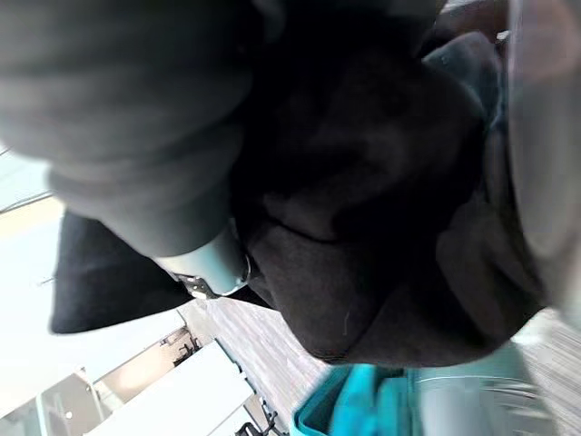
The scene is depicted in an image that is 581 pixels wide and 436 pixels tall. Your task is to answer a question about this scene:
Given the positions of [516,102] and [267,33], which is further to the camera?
[516,102]

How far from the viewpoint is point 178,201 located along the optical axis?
77mm

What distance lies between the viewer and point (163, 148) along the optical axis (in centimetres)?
6.4

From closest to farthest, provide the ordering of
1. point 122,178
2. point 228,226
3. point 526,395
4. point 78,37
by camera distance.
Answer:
1. point 78,37
2. point 122,178
3. point 228,226
4. point 526,395

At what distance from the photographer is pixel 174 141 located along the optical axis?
0.216 feet

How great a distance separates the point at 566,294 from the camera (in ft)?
0.42

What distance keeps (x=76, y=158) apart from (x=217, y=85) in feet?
0.14

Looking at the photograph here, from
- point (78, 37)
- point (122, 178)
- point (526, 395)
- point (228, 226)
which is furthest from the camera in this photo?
point (526, 395)

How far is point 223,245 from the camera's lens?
0.336 ft

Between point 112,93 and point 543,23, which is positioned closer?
point 112,93

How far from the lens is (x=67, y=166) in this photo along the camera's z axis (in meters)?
0.07

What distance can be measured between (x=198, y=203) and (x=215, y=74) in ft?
0.12

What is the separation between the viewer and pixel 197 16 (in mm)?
58

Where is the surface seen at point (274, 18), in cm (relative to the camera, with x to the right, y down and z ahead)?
(-0.2, -6.1, 7.9)

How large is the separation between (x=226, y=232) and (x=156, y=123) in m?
0.05

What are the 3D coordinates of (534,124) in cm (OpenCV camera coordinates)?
(11.1, -4.6, 12.0)

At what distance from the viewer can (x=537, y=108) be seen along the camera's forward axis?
0.387 ft

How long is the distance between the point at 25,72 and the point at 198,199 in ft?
0.15

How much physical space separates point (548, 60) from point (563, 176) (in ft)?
0.16

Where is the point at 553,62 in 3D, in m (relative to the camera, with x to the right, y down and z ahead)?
(0.111, -0.069, 0.109)

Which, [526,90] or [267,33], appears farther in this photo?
[526,90]

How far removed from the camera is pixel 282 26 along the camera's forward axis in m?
0.08

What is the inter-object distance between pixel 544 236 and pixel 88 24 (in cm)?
17.9
